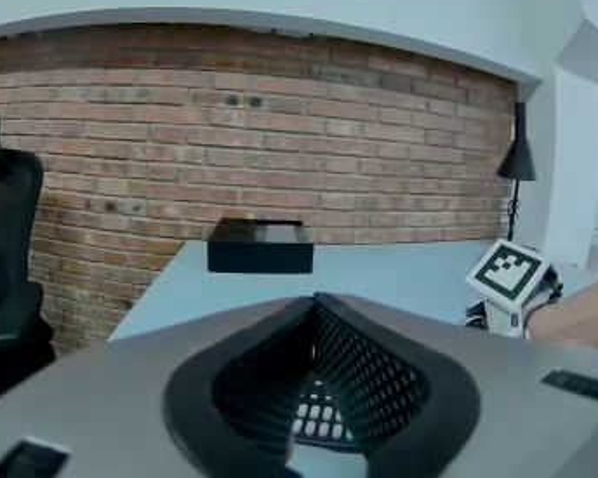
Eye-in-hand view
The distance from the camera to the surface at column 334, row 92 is 0.704m.
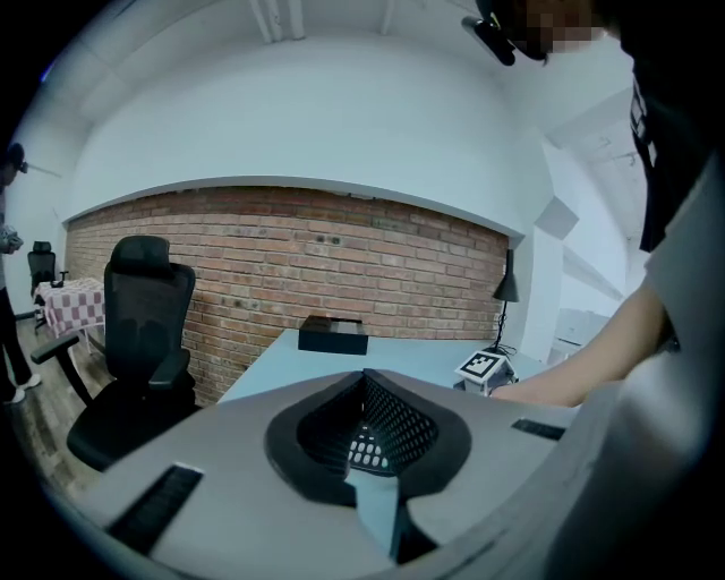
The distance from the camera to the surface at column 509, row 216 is 0.719m.
